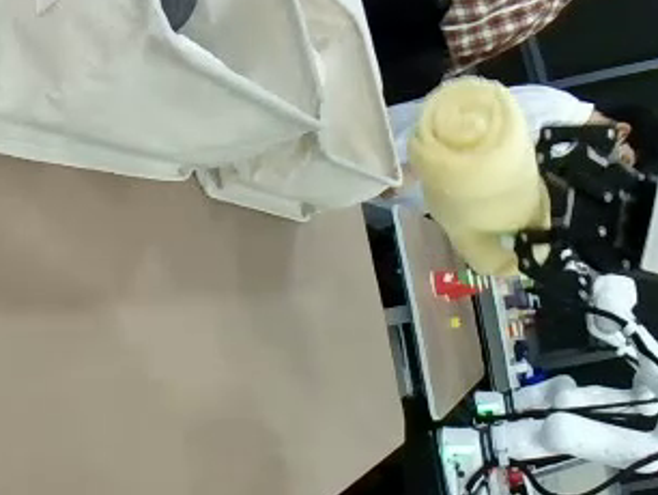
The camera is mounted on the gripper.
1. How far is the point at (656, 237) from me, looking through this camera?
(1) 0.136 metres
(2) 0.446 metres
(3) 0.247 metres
2
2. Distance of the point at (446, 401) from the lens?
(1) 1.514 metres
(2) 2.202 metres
2
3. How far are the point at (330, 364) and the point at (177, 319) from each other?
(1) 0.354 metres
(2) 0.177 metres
1
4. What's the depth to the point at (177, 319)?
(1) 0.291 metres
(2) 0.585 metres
2
